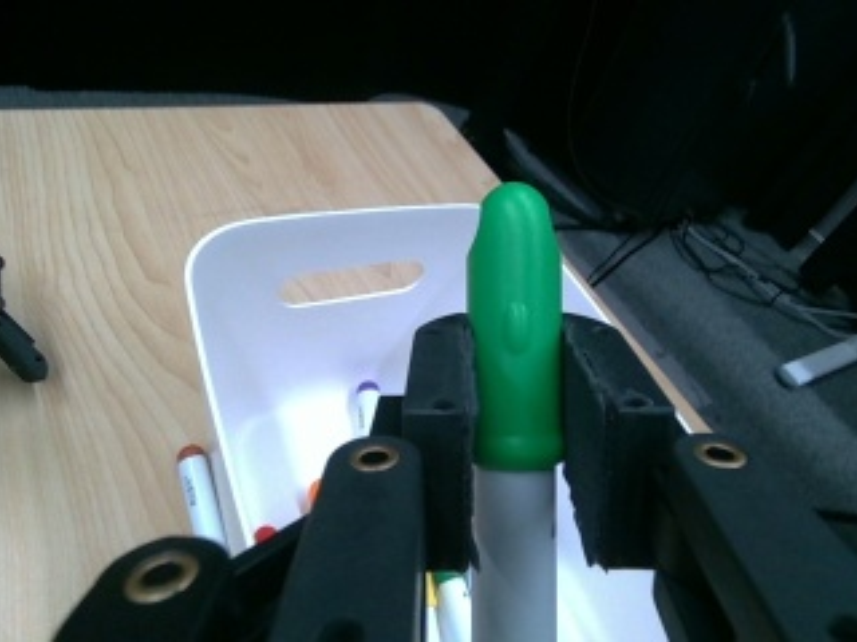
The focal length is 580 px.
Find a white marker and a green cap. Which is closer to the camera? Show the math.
White marker: at (196, 477), depth ≈ 31.0 cm
Green cap: at (515, 255), depth ≈ 10.2 cm
Depths: 10.2 < 31.0
Closer to the camera: green cap
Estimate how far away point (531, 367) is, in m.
0.096
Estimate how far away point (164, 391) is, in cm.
35.3
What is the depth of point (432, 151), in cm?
61.3
